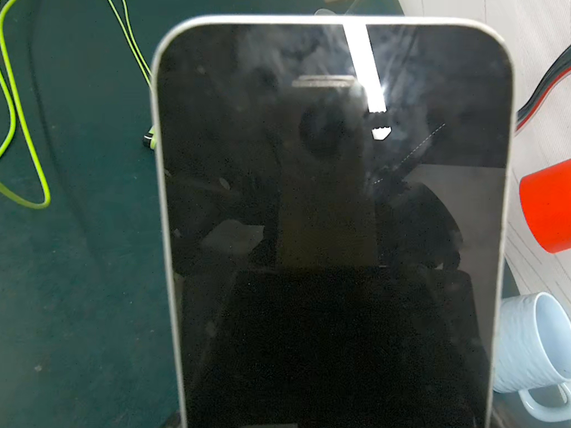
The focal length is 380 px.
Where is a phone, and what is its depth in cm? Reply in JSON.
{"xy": [395, 137], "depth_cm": 9.1}
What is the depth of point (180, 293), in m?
0.095
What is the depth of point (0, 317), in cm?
21.9
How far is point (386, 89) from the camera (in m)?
0.089
